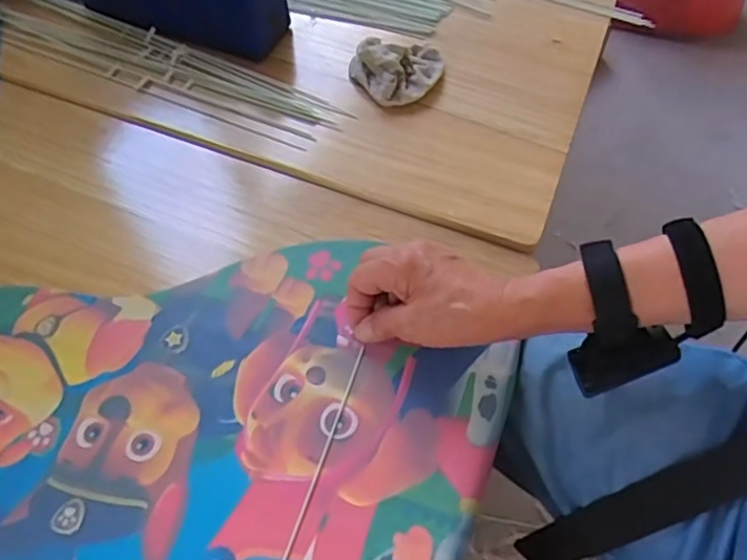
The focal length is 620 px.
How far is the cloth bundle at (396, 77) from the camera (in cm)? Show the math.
Edge pixels: (348, 69), (444, 69)
Real span ~ 9.5 cm
Span in pixels = 444 - 348 = 96 px
Depth = focal length * real span / span in pixels = 620 * 9.5 / 96 = 61.4 cm
